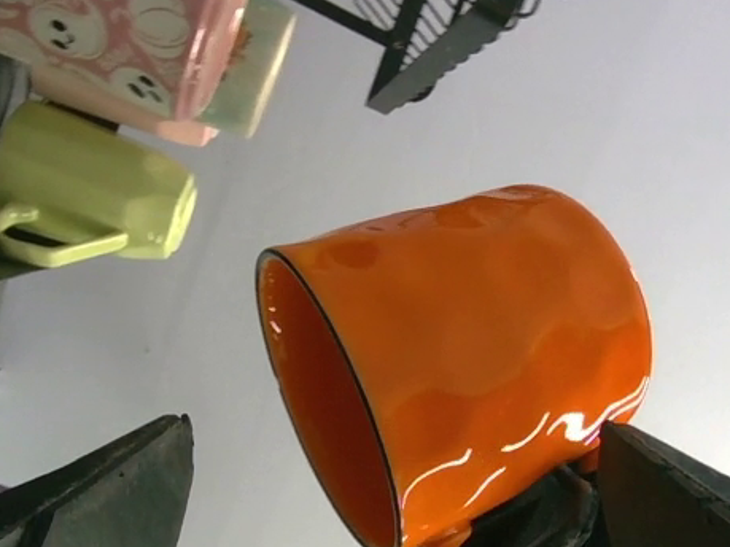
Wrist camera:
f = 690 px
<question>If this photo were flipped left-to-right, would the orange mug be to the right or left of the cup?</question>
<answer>Left.</answer>
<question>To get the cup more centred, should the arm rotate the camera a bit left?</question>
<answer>Yes.</answer>
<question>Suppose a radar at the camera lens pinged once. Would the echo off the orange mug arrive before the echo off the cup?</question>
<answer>Yes.</answer>
